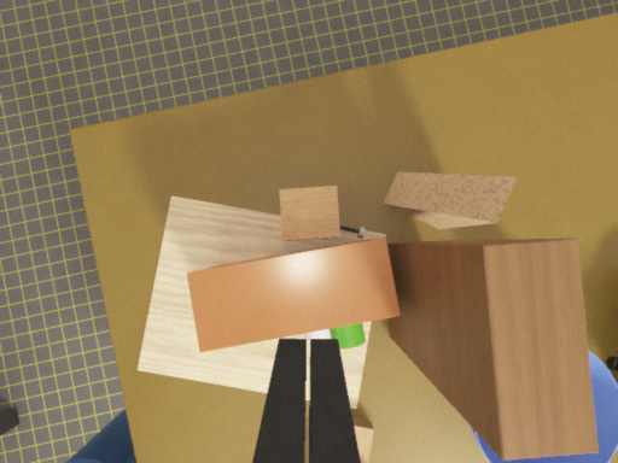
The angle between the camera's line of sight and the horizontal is 88 deg.
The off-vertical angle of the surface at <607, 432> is 11 deg.
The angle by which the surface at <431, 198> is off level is 60 deg.
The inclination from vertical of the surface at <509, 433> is 90 deg.
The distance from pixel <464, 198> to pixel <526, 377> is 19.7 cm.
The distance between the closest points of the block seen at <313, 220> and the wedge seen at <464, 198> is 6.2 cm.
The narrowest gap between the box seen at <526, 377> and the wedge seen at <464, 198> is 2.3 cm.
